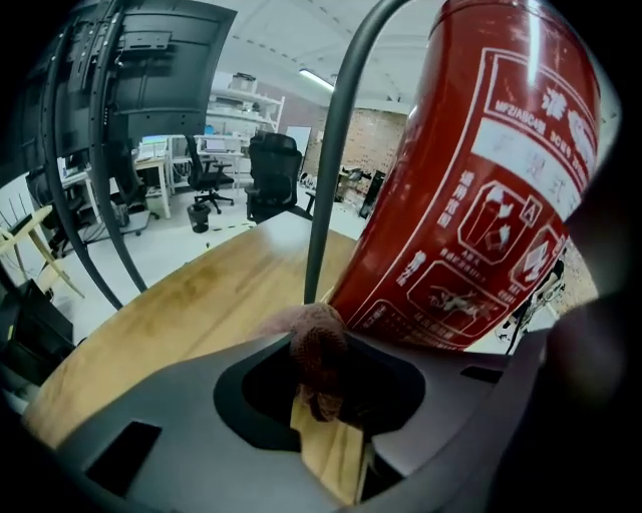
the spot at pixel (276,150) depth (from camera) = 1207 mm.
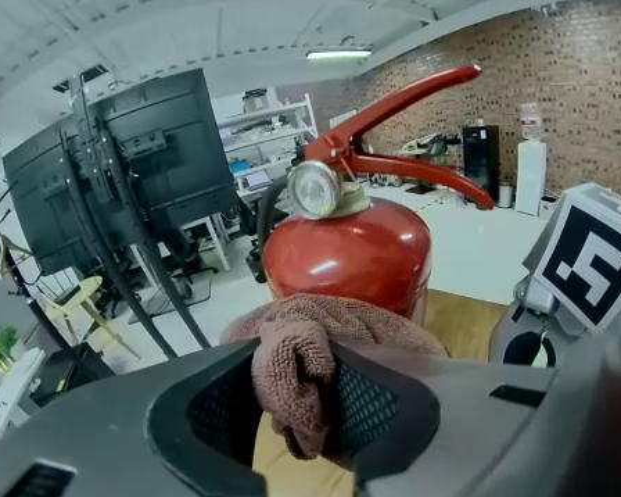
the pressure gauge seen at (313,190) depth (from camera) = 119 mm.
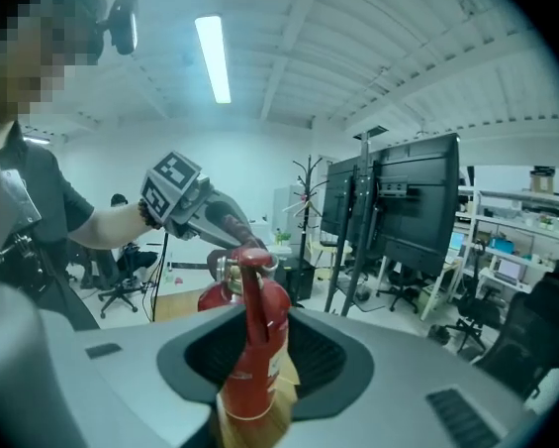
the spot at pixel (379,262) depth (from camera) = 2931 mm.
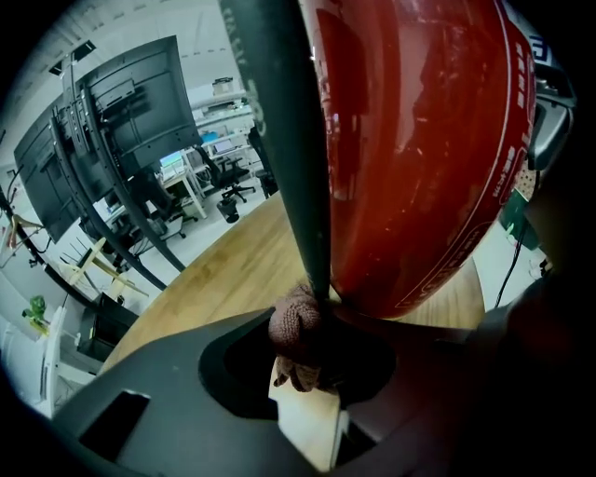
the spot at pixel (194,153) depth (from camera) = 2285 mm.
